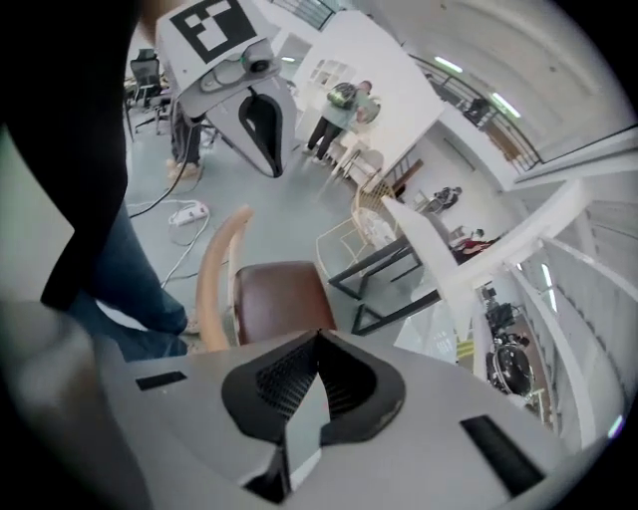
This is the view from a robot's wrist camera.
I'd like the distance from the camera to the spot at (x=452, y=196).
119.9in
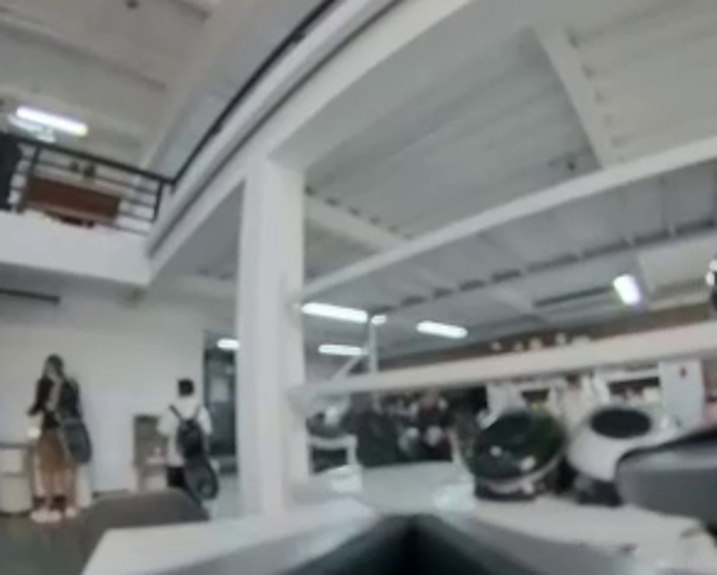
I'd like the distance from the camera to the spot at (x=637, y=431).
29.5in
